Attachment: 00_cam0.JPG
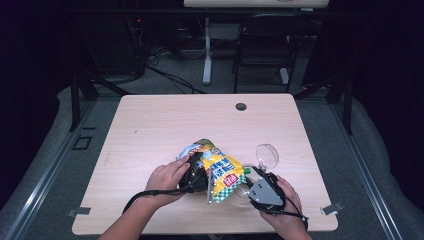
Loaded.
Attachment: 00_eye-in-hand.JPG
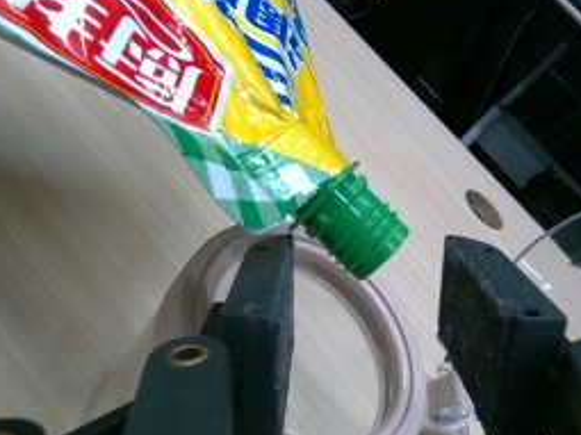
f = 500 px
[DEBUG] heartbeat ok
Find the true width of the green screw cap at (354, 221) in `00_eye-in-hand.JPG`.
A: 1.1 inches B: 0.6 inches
B

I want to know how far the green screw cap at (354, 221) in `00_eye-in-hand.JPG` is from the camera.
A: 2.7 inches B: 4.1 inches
B

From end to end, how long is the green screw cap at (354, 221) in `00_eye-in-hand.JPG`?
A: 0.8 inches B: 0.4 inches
A

